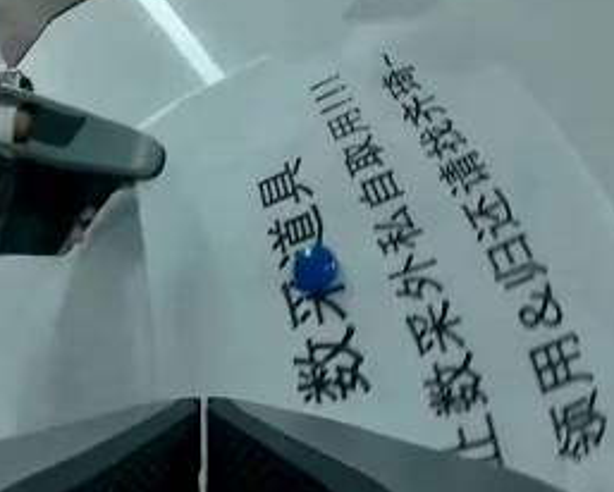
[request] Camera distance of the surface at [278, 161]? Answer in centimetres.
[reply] Around 18.3 centimetres.
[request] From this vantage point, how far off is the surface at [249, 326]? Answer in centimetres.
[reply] Close to 15.1 centimetres.
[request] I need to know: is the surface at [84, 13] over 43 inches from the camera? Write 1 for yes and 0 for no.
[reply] 0
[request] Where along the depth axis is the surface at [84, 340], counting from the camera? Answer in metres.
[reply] 0.181 metres or so.
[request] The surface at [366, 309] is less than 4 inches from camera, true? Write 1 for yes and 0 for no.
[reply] 0
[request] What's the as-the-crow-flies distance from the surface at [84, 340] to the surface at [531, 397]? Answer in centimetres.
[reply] Just about 21.3 centimetres.
